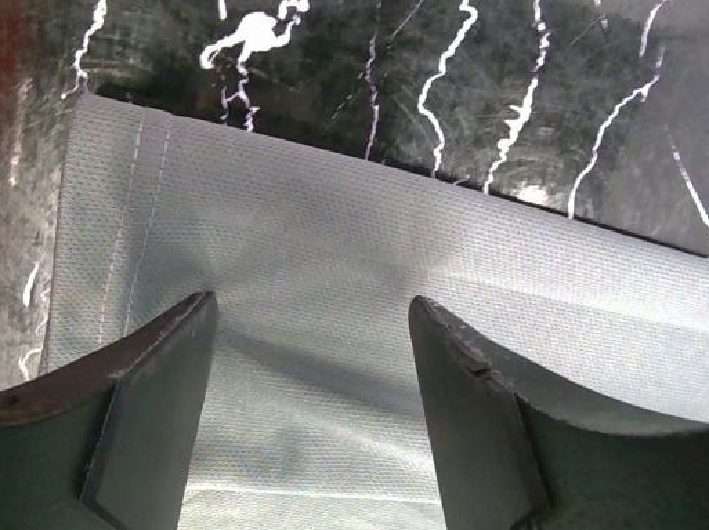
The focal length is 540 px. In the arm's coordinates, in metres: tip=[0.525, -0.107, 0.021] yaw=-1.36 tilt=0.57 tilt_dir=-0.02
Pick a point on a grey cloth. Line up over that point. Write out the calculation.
Grey cloth: pixel (317, 244)
Spot straight below the gripper: (308, 304)
Gap right in the image ≈ 0.002 m
Gap up in the image ≈ 0.018 m
Image right, in the arm's axes = (cos(yaw), sin(yaw)) = (cos(-1.36), sin(-1.36)) = (0.209, -0.978)
Image up, in the arm's axes = (-sin(yaw), cos(yaw)) = (0.978, 0.209)
Move = gap right × image right + gap up × image up = 0.002 × (0.209, -0.978) + 0.018 × (0.978, 0.209) = (0.018, 0.002) m
Target = tip + move = (0.525, -0.107) + (0.018, 0.002) = (0.543, -0.105) m
Distance to move = √(0.018² + 0.002²) = 0.018 m
Lined up before the move (within 0.02 m)? 0.018 < 0.02, so yes
